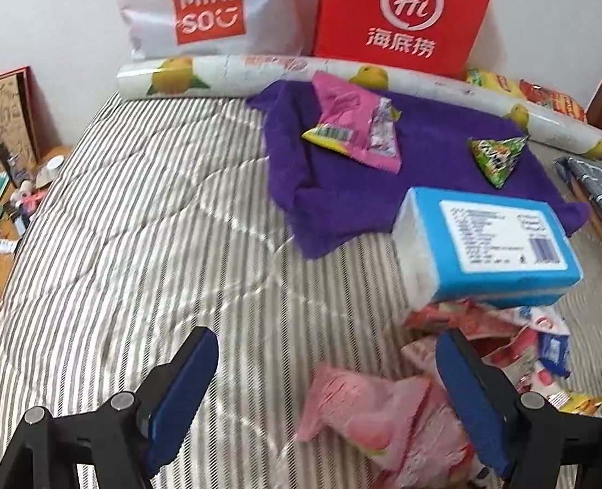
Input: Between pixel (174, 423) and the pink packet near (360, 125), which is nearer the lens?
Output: pixel (174, 423)
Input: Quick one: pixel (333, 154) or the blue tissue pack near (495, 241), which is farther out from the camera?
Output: pixel (333, 154)
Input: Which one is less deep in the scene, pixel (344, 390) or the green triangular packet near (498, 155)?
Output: pixel (344, 390)
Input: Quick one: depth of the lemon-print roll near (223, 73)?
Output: 365 mm
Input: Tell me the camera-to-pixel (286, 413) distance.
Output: 193 mm
